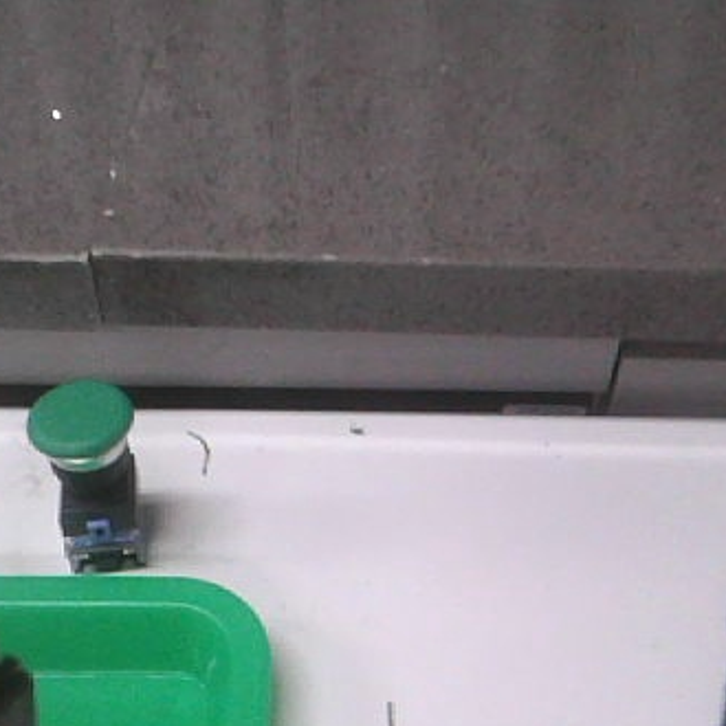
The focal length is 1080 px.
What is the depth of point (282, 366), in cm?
49.5
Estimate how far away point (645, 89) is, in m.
0.538
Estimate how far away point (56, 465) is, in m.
0.400
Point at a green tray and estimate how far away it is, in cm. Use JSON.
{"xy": [148, 667], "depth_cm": 40.2}
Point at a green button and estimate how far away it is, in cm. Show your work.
Pixel: (80, 421)
Edges: (29, 421), (130, 421)
Apparent size = 130 - 29 = 101 px
True size ≈ 3.6 cm
Distance = focal length × true size / apparent size = 1080 × 3.6 / 101 = 38.5 cm
